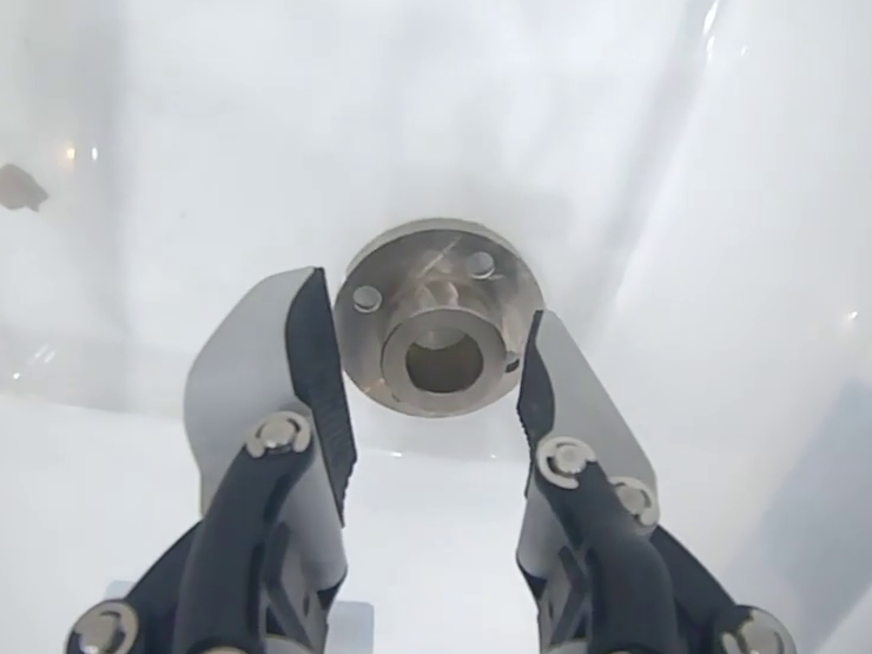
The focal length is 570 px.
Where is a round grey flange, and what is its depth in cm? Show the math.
Location: (435, 306)
Endpoints: (403, 411), (465, 223)
Span in the image = sqrt((465 - 403)**2 + (411 - 223)**2) = 198 px
Physical span ~ 4.3 cm
Distance = focal length * physical span / span in the image = 570 * 4.3 / 198 = 12.4 cm
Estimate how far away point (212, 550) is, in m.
0.077
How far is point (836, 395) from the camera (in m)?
0.164
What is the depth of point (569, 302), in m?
0.148
